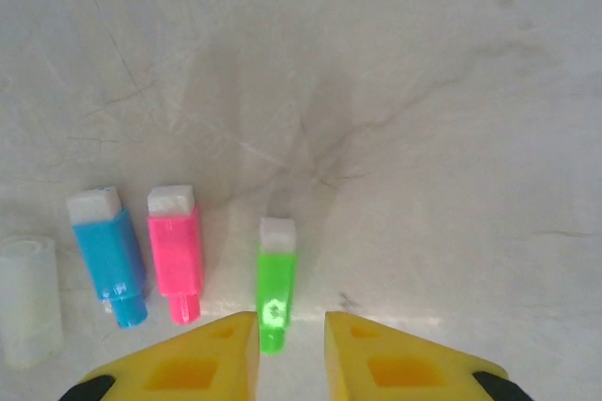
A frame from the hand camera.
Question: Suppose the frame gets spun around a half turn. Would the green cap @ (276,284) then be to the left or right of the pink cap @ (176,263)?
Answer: left

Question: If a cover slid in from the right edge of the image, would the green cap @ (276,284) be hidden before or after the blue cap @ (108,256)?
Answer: before

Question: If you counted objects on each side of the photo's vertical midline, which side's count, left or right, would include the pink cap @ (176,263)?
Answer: left

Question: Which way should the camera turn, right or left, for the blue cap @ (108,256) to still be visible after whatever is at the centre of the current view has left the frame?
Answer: left

